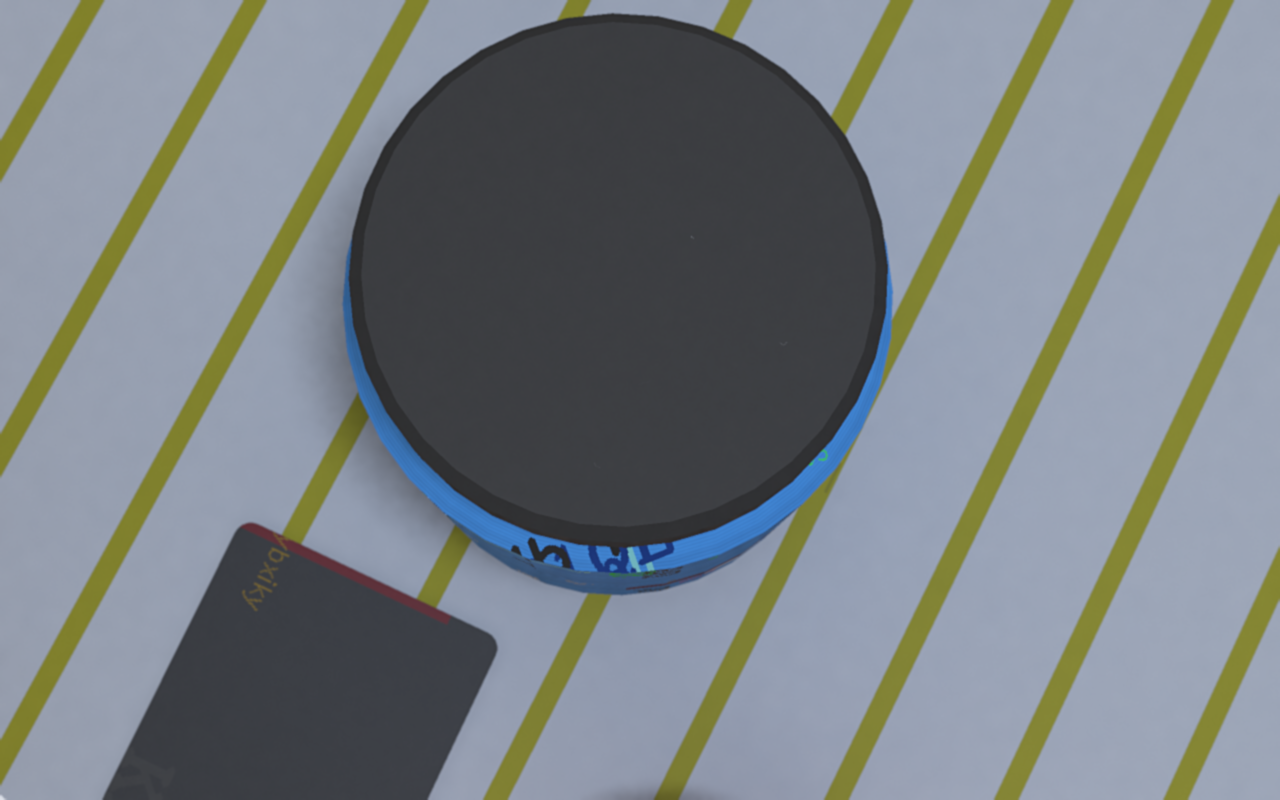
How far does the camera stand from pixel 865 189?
0.892ft

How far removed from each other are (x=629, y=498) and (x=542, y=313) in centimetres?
2.8

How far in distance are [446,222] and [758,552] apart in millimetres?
121

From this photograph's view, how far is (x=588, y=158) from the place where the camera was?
0.889 ft

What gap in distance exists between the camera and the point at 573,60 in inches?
10.75

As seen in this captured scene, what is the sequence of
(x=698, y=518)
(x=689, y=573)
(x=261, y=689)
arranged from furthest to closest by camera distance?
(x=261, y=689), (x=689, y=573), (x=698, y=518)

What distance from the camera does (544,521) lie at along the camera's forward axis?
265 mm

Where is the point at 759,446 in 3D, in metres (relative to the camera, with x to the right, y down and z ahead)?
(0.016, 0.006, 0.266)

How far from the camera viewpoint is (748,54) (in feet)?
0.899

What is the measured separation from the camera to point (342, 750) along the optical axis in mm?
359

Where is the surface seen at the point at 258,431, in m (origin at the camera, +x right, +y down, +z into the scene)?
(-0.072, 0.006, 0.368)

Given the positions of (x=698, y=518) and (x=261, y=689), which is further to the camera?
(x=261, y=689)

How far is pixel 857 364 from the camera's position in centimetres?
26.8

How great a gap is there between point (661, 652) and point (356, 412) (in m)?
0.073

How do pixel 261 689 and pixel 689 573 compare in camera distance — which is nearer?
pixel 689 573

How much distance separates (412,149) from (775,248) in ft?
0.171

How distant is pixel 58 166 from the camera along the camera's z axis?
375 mm

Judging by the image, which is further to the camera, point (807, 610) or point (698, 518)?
point (807, 610)

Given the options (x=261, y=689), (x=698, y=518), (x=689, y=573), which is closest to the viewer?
(x=698, y=518)

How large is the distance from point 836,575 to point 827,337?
107 mm

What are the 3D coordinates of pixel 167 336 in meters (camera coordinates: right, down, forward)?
(-0.090, -0.012, 0.371)

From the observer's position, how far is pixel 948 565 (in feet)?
1.203
